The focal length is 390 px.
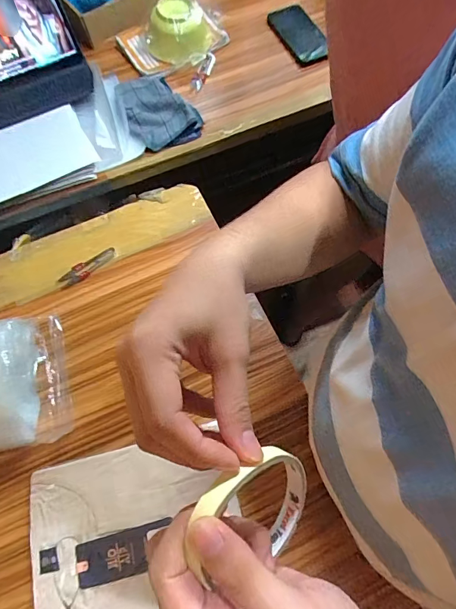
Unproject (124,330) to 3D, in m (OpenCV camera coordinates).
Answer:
(-0.157, 0.039, 0.598)

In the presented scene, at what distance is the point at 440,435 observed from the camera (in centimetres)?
25.3

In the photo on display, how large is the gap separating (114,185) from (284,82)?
0.40 m

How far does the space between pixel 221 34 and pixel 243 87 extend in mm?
161

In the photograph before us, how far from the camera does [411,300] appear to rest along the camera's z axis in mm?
262

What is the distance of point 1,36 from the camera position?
0.73 m

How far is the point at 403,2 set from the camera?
40.8 centimetres

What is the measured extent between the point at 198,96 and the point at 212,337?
711 millimetres

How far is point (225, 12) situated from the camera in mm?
867

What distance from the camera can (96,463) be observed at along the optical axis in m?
0.50

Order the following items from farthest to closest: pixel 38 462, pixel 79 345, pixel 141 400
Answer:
pixel 79 345 → pixel 38 462 → pixel 141 400

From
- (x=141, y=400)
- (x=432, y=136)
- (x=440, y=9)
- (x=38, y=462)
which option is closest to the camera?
(x=141, y=400)

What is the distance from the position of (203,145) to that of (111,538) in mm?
647

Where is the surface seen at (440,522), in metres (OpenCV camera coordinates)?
(0.141, 0.144, 0.261)

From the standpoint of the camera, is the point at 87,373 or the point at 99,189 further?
the point at 99,189

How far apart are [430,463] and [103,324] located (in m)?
0.48

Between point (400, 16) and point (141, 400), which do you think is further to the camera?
point (400, 16)

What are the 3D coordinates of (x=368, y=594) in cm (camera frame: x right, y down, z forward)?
(16.0, 33.0, 44.9)

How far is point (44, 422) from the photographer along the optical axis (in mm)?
546

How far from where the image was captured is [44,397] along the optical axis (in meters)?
0.56

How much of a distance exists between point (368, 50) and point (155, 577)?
1.786 feet

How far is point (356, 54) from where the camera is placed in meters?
0.47

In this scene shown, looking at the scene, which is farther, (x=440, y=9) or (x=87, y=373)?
(x=87, y=373)
